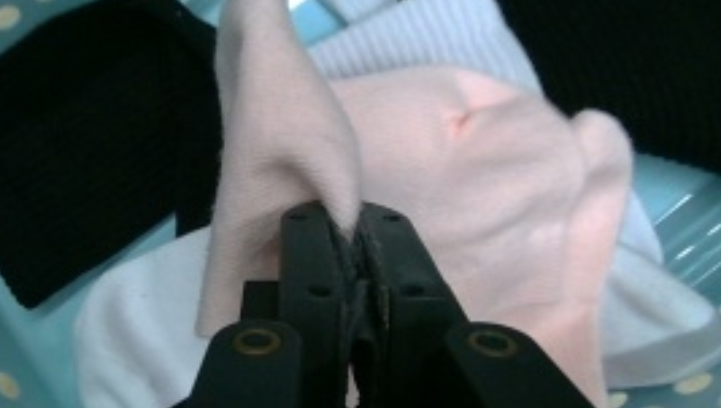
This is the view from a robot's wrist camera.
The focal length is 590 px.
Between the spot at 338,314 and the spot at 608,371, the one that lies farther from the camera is the spot at 608,371.
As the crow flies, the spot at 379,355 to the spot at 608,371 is 4.1 inches.
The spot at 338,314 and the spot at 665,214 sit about 6.2 inches from each other.
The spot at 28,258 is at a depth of 6.6 inches.
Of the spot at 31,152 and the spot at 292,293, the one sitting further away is the spot at 31,152.
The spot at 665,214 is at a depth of 7.9 inches.
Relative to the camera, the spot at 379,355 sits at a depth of 3.3 inches.
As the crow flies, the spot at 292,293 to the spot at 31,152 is 5.3 inches.
